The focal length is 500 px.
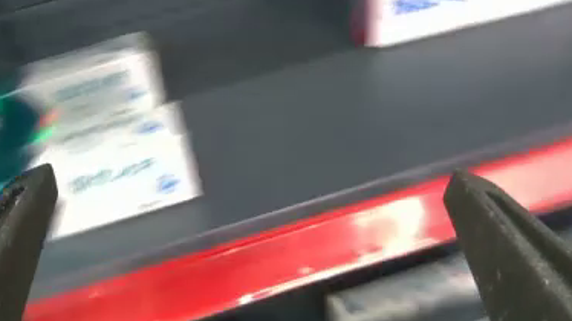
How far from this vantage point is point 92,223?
300mm

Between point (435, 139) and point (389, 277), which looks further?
point (389, 277)

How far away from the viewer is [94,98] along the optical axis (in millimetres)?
371

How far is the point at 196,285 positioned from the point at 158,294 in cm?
2.4

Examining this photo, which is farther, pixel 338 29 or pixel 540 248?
pixel 338 29

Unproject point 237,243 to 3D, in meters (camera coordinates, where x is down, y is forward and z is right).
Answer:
(0.049, 0.289, -0.029)

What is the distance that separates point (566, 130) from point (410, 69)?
0.115 metres

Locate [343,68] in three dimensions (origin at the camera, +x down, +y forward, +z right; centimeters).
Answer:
(-7.2, 41.6, 4.3)

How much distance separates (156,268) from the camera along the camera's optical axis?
0.281 m

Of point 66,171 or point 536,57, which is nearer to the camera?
point 66,171

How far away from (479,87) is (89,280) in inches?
11.77

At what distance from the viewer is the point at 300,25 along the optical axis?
47.3 centimetres

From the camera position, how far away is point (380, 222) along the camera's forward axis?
0.309 metres

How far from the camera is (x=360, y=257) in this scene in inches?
12.36

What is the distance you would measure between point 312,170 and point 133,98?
0.157 meters

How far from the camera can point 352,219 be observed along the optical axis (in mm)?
303

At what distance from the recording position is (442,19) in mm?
435

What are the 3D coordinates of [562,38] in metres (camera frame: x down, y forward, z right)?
(-0.092, 0.433, 0.211)

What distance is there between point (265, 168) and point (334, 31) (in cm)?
18.6

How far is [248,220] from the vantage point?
293mm

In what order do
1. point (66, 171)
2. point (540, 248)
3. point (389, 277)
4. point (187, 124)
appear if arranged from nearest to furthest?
point (540, 248)
point (66, 171)
point (187, 124)
point (389, 277)

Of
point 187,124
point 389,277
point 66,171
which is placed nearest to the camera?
point 66,171

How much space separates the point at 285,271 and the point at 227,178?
0.234 ft
